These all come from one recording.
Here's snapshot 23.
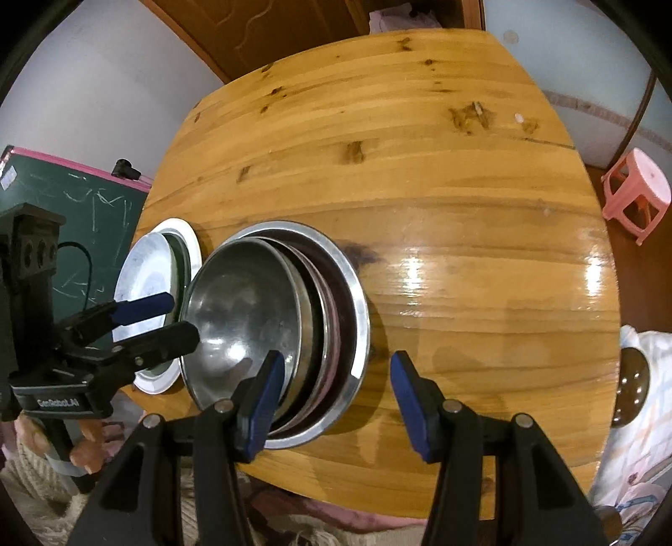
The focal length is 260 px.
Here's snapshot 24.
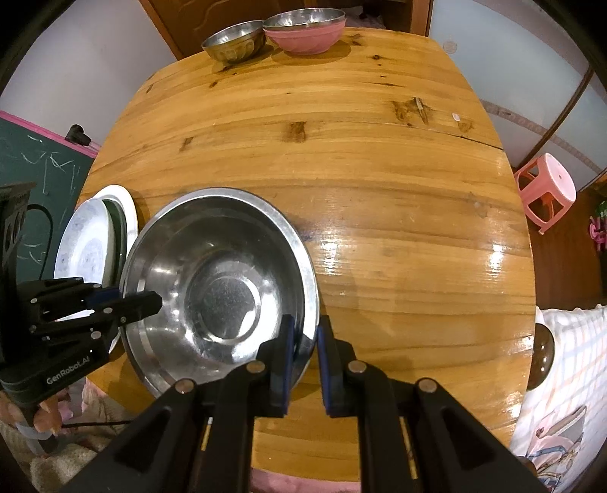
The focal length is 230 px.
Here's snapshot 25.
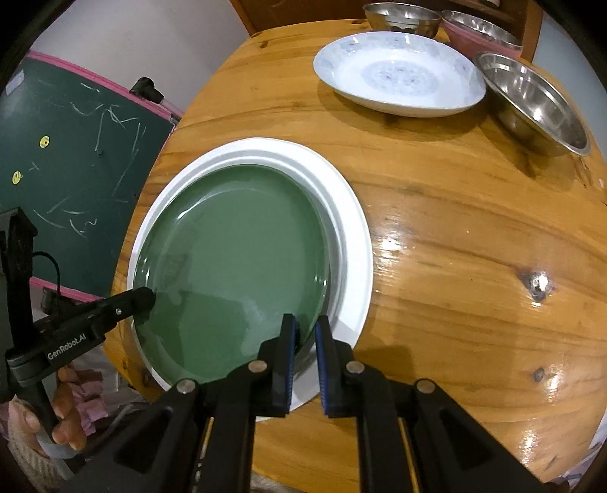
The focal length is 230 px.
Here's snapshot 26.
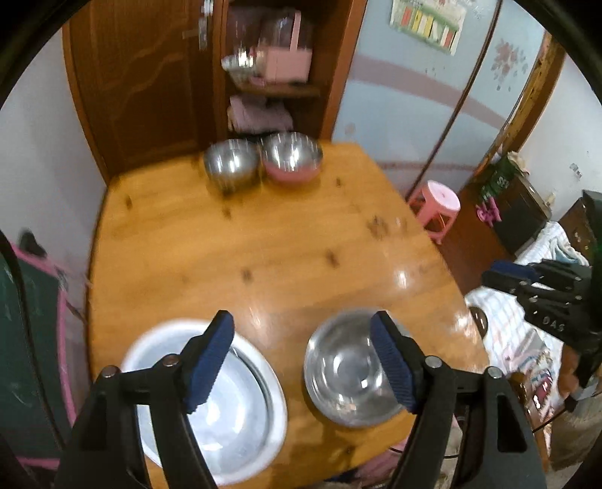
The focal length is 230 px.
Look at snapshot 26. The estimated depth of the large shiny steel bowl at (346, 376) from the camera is 28 cm.
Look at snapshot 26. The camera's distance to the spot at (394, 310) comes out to 34 cm.
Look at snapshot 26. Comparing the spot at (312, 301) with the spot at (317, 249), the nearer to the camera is the spot at (312, 301).
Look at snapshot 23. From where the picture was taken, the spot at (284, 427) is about 12 cm away.
